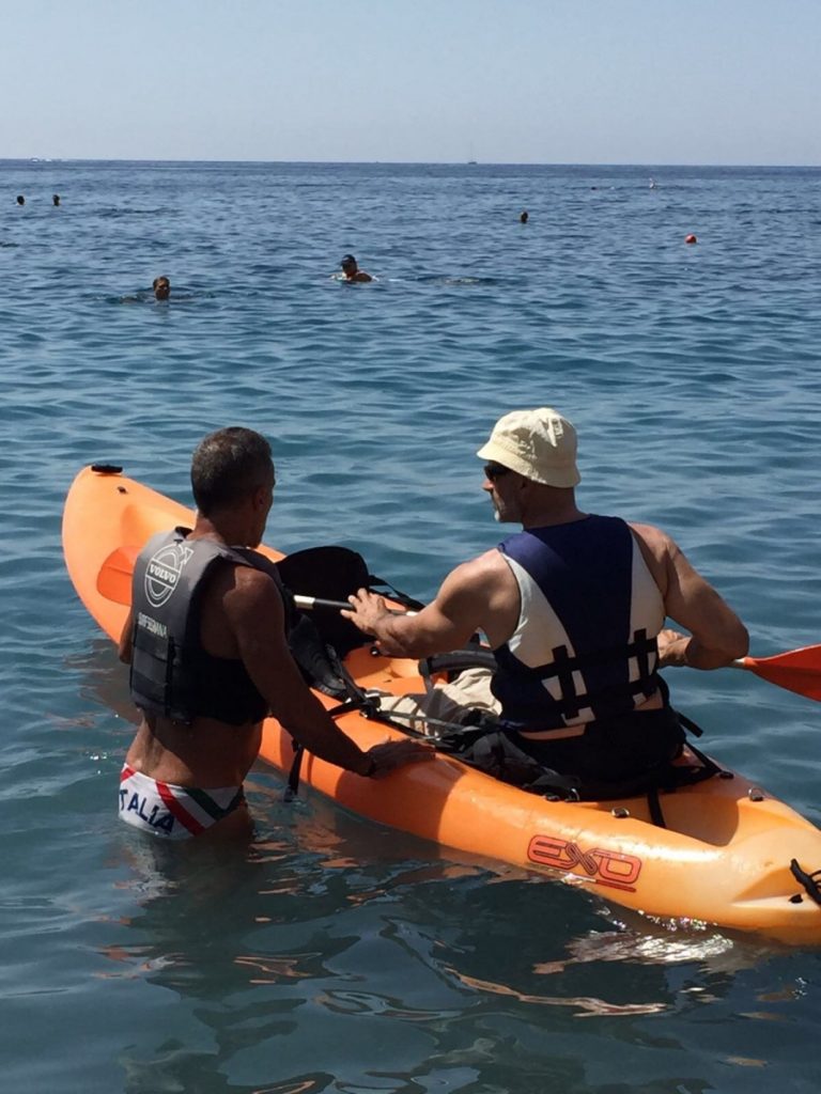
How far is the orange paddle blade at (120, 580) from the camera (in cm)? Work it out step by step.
Endpoints: (121, 547), (111, 602)
True span ≈ 22.8 cm
Apparent span = √((121 − 111)² + (602 − 547)²) = 56 px
Focal length ≈ 1490 px
Depth = focal length × true span / apparent span = 1490 × 22.8 / 56 = 606.6 cm
